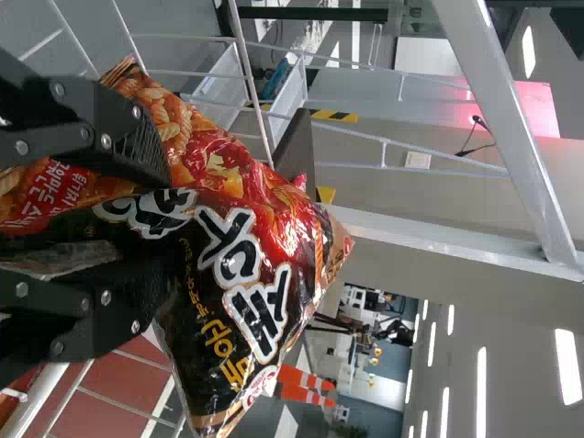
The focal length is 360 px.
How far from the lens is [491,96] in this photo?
165mm

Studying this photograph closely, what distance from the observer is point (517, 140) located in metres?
0.177

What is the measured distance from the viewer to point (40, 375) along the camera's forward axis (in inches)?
8.90

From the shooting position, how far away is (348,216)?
281 mm

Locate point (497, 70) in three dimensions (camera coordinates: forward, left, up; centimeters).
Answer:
(15.5, -9.0, 6.5)

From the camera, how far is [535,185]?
0.193 metres

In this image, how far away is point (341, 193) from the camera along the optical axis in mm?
1769

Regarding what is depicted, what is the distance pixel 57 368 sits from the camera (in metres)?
0.231

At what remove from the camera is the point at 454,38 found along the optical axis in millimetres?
150

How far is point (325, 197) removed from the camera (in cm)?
171.4

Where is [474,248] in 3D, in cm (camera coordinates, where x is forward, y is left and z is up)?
(25.0, -12.7, -2.1)

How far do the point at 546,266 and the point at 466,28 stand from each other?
175 mm

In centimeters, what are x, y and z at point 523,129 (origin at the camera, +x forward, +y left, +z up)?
(17.2, -11.2, 4.3)
